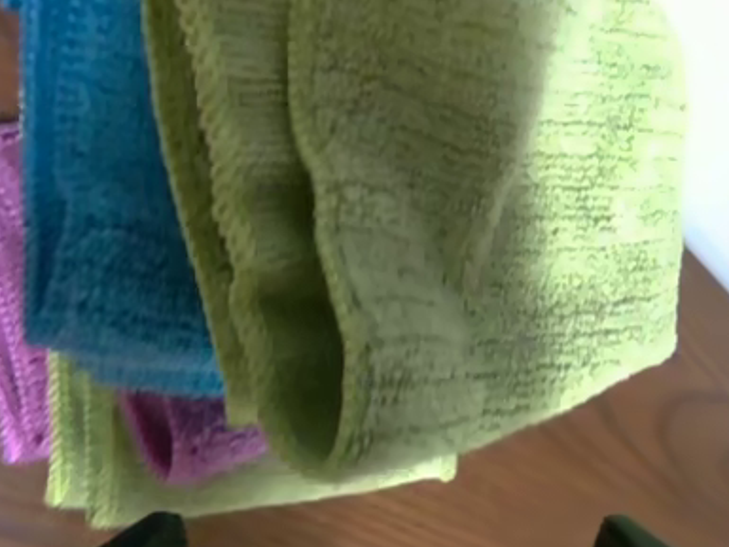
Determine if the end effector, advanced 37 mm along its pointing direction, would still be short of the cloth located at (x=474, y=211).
yes

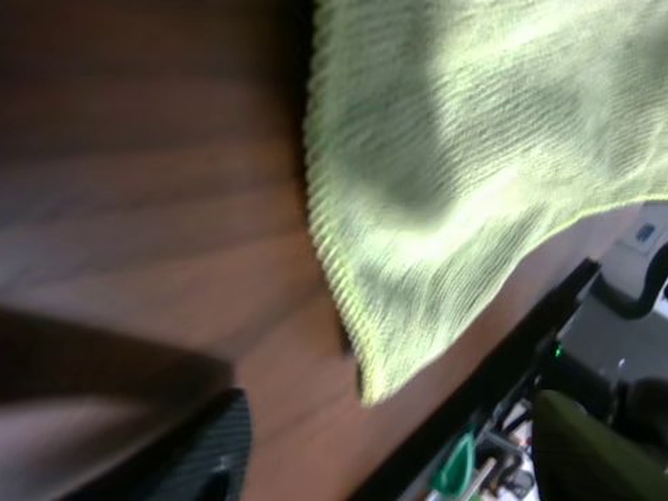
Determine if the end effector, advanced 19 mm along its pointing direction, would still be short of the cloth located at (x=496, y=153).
yes

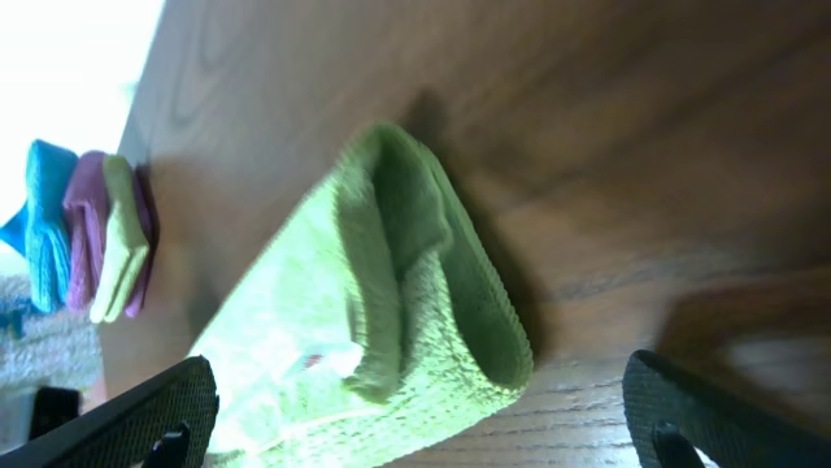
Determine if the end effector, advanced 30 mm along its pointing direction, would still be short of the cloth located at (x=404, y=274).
yes

